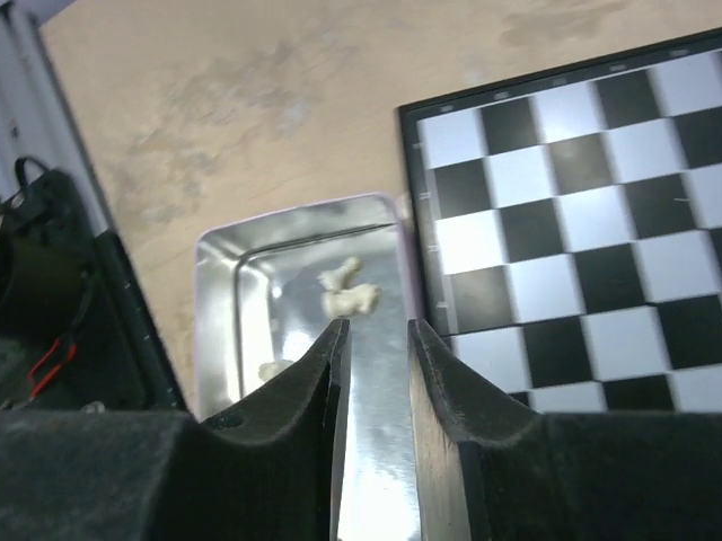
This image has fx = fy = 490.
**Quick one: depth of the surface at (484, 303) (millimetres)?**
250 millimetres

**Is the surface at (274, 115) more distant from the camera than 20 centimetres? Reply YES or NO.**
YES

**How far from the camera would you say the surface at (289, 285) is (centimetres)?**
30.0 centimetres

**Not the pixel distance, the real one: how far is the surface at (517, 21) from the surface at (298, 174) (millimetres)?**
169 millimetres

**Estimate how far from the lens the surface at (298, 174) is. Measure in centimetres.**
32.2 centimetres

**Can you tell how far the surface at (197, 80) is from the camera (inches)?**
14.5 inches

